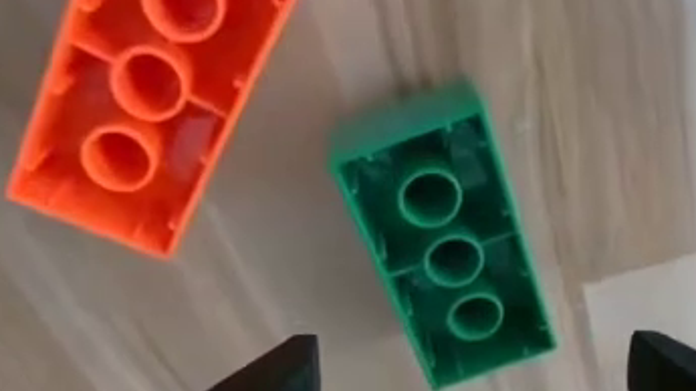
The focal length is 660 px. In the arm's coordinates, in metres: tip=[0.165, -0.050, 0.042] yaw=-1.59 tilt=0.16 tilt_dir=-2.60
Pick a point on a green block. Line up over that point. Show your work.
Green block: at (418, 172)
Where the gripper would land: (452, 250)
Error right in the picture ≈ -0.007 m
Error up in the picture ≈ 0.020 m
Picture right, in the arm's axes = (cos(yaw), sin(yaw)) = (cos(-1.59), sin(-1.59)) = (-0.019, -1.000)
Picture up, in the arm's axes = (-sin(yaw), cos(yaw)) = (1.000, -0.019)
Move = error right × picture right + error up × picture up = -0.007 × (-0.019, -1.000) + 0.020 × (1.000, -0.019) = (0.020, 0.007) m
New position = tip + move = (0.165, -0.050) + (0.020, 0.007) = (0.185, -0.043) m
Length of the move = √(0.020² + 0.007²) = 0.021 m
Lined up before the move (within 0.02 m)? 0.021 ≥ 0.02, so no
